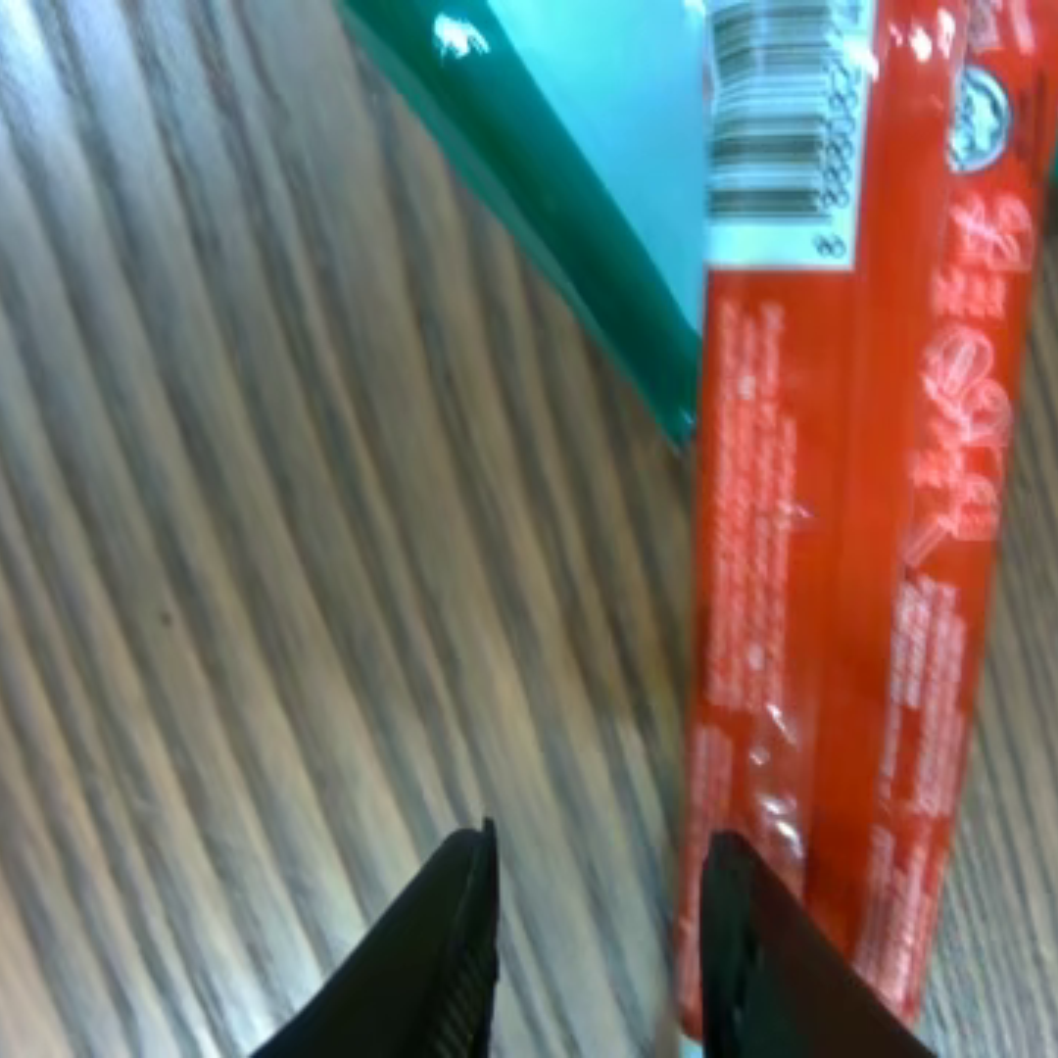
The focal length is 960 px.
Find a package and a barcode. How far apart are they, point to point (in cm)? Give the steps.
Package: at (880, 174), depth: about 7.5 cm
Barcode: at (789, 42), depth: about 7.5 cm
Difference across the image: about 1.3 cm
Depth difference = 7.5 - 7.5 = 0.0 cm
Straight-line distance = sqrt(difference across the image^2 + depth difference^2) = sqrt(1.3^2 + 0.0^2) = 1.3 cm
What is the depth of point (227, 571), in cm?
11.2
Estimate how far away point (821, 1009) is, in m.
0.060
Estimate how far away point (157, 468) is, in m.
0.110
